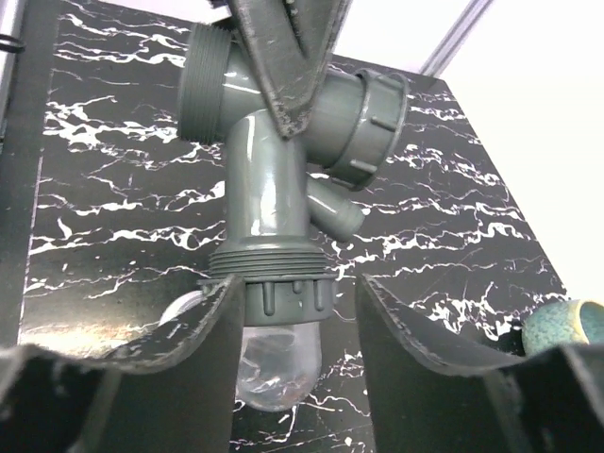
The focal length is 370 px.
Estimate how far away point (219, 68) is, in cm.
16.3
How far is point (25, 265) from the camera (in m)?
0.310
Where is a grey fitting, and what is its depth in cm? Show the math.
Position in the image: (267, 249)
Endpoints: (235, 125), (285, 323)
Apparent size = sqrt((285 - 235)^2 + (323 - 125)^2) = 204 px
Actual size: about 9.4 cm
Distance = focal length * actual size / apparent size = 370 * 9.4 / 204 = 17.0 cm
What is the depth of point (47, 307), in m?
0.299
